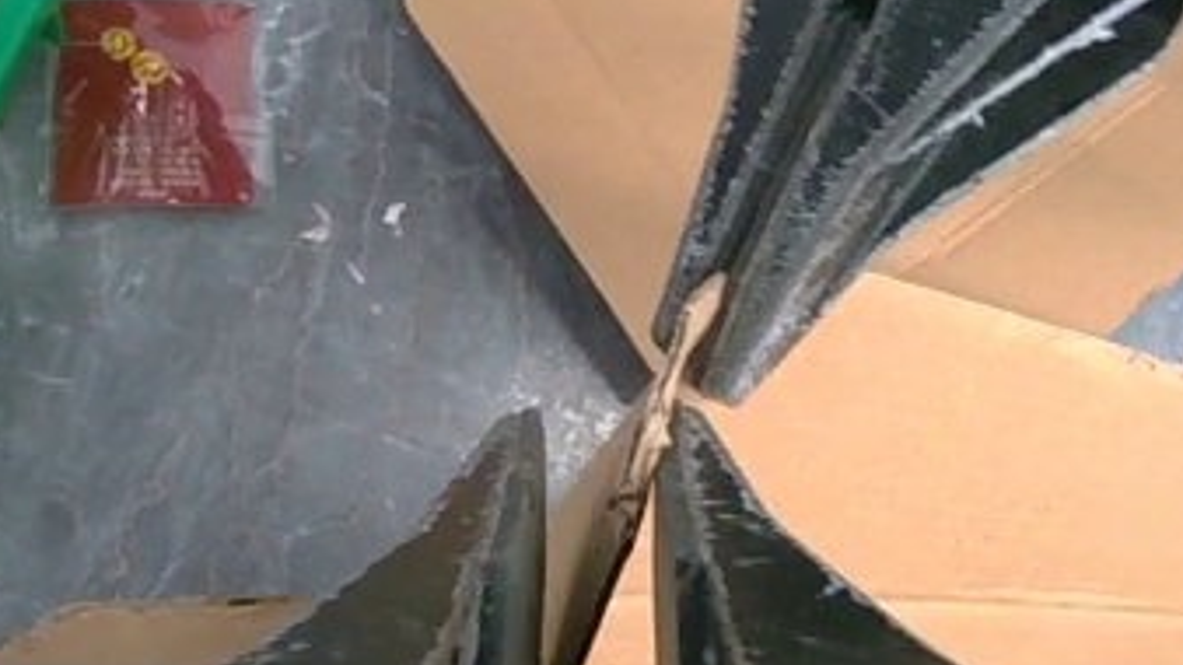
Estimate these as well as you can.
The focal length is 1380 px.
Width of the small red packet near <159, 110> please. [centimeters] roughly 6.1 cm
